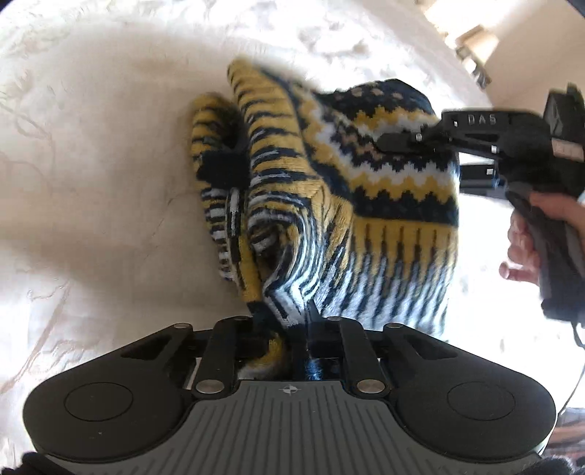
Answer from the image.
### By what amount is point <508, 124> deeper than point <108, 320> (mm)?
31mm

### Would you say point <274, 384> sits under 30mm away from the camera?
No

### distance camera point <96, 304>
Answer in mm.
113mm

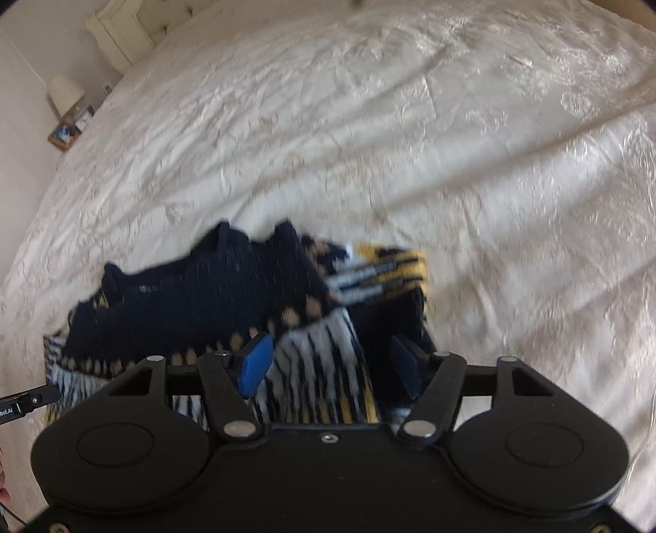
### By what amount is point <242, 77> deeper than point <359, 44> (mm)?
62mm

### Would you say point <162, 222> sits under 400mm away from the camera?
Yes

### distance camera point <301, 15>
Answer in mm.
597mm

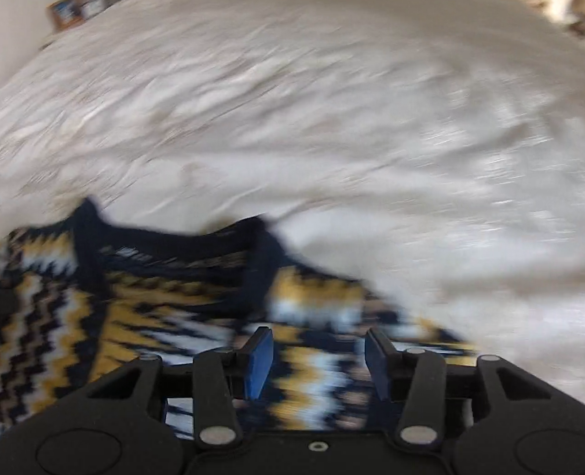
### By what amount is point <423, 114> deeper than point <553, 415> (mm)?
326mm

### Would you say point <413, 112> sits under 190mm away from the camera?
No

### distance camera point <316, 79>
Answer in mm.
424mm

